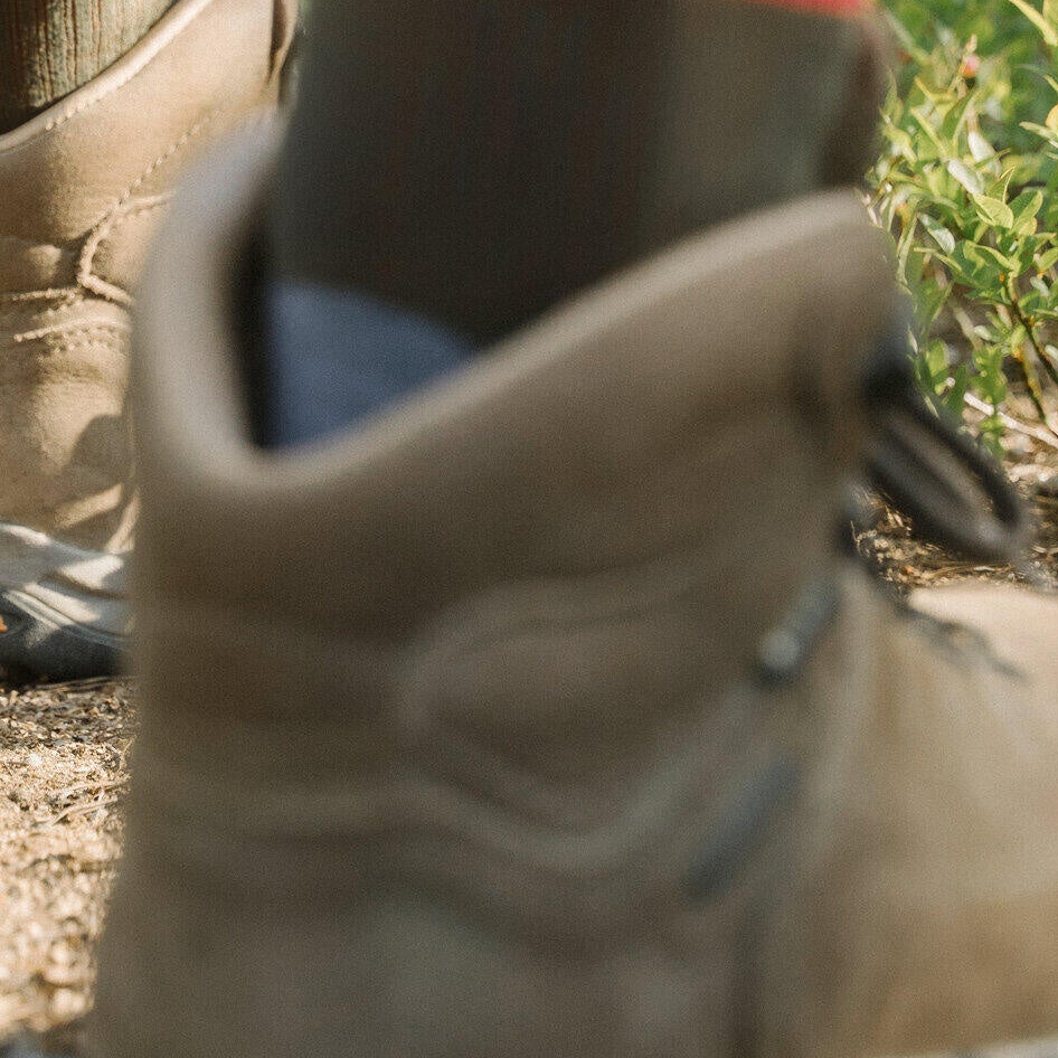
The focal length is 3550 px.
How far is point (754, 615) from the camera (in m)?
0.521
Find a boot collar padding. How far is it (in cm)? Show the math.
Pixel: (516, 417)
Endpoints: (141, 457), (871, 364)
Span in pixels = √((871 − 141)² + (457 − 364)²) = 736 px
Real span ≈ 10.4 cm
Depth = focal length × real span / span in pixels = 3550 × 10.4 / 736 = 50.2 cm
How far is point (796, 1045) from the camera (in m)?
0.525
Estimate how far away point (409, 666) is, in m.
0.499
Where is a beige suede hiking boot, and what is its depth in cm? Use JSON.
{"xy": [586, 843], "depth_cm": 50.9}
